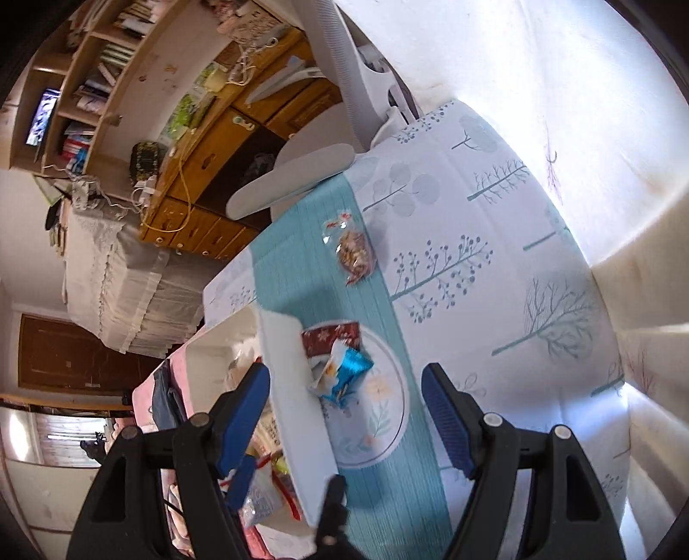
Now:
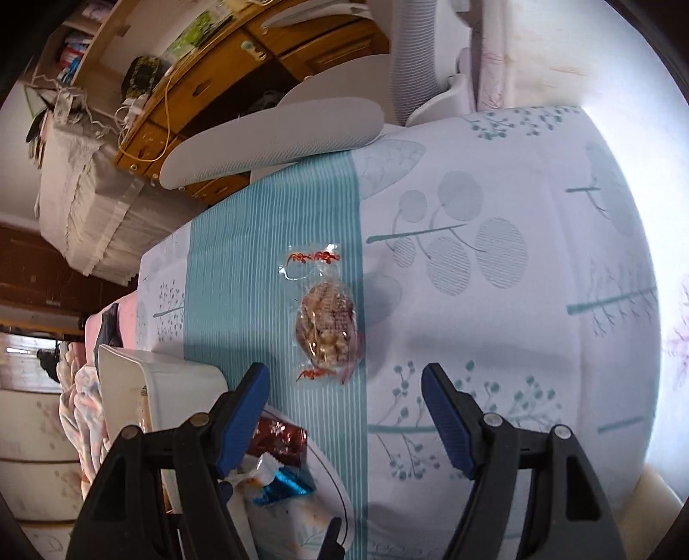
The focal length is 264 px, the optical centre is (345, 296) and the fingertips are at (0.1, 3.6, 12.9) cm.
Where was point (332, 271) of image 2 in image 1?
[350, 224]
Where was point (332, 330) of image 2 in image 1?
[356, 246]
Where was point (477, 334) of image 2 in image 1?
[427, 227]
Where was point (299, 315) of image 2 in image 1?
[338, 248]
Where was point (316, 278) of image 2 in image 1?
[342, 230]
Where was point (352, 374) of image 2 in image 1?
[373, 271]
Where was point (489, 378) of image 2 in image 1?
[441, 244]
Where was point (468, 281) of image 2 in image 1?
[414, 207]
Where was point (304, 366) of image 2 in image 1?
[347, 279]
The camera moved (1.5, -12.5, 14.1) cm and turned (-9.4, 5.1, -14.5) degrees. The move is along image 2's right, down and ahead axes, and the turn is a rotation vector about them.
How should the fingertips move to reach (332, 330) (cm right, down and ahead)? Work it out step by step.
In image 1: (356, 246)
Lens distortion: small
Corrected for the turn = (356, 246) rotated by (9.4, -5.1, 14.5) degrees = (351, 201)
Parallax in y = 201 - 330 = -129 px
Pixels from centre = 201 - 296 = -95 px
Depth = (focal length * move down - pixels from centre * move ahead) / parallax = (264 * (-12.5) - (-95) * 14.1) / (-129) = (-3300 - (-1339.5)) / (-129) = -1960.5 / (-129) = 15.2 cm
Right of the camera = (x - centre x) * depth / focal length = (332 - 345) * 15.2 / 264 = -0.7 cm
Down from the camera = (y - centre y) * depth / focal length = (330 - 296) * 15.2 / 264 = 2.0 cm
Offset = (right, down, depth) - fingertips = (-0.7, 2.0, 15.2) - (0.1, 3.6, 12.9) = (-0.8, -1.6, 2.3) cm
Is that point where the fingertips would close? no
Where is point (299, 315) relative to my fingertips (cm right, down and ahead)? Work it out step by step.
In image 1: (338, 248)
Lens distortion: small
Corrected for the turn = (338, 248) rotated by (9.4, -5.1, 14.5) degrees = (332, 198)
Parallax in y = 198 - 315 = -117 px
Pixels from centre = 198 - 296 = -98 px
Depth = (focal length * move down - pixels from centre * move ahead) / parallax = (264 * (-12.5) - (-98) * 14.1) / (-117) = (-3300 - (-1381.8)) / (-117) = -1918.2 / (-117) = 16.4 cm
Right of the camera = (x - centre x) * depth / focal length = (299 - 345) * 16.4 / 264 = -2.9 cm
Down from the camera = (y - centre y) * depth / focal length = (315 - 296) * 16.4 / 264 = 1.2 cm
Offset = (right, down, depth) - fingertips = (-2.9, 1.2, 16.4) - (0.1, 3.6, 12.9) = (-3.0, -2.4, 3.5) cm
Is that point where the fingertips would close? no
